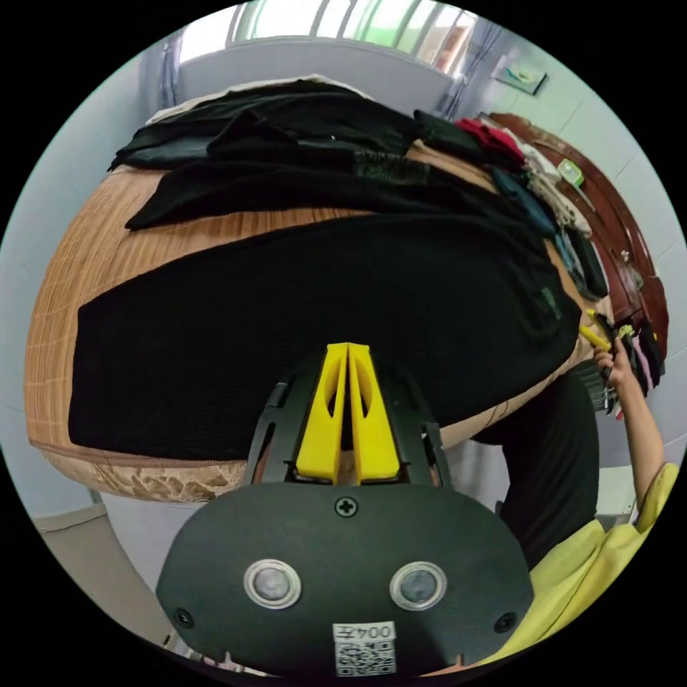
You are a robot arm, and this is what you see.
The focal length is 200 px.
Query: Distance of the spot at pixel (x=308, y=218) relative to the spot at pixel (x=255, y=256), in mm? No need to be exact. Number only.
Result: 152
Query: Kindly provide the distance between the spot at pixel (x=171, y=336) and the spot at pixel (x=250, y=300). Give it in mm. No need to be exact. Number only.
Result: 119
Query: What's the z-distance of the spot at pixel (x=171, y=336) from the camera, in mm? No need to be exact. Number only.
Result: 204
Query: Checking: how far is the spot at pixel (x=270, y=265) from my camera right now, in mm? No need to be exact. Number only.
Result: 256
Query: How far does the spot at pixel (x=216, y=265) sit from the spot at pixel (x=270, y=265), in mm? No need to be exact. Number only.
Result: 84
